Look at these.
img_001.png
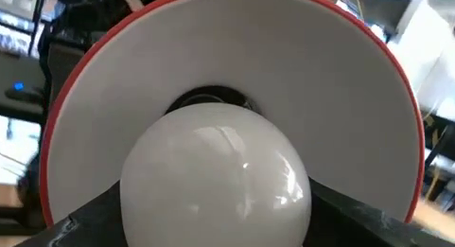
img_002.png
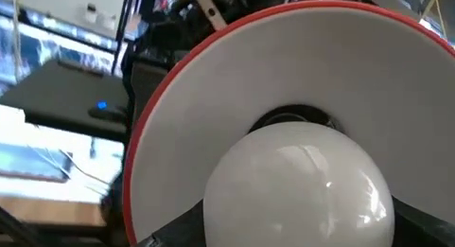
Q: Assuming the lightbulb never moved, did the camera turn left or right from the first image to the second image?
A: Left.
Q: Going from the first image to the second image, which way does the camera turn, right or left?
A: Left.
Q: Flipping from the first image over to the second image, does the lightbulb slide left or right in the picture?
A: Right.
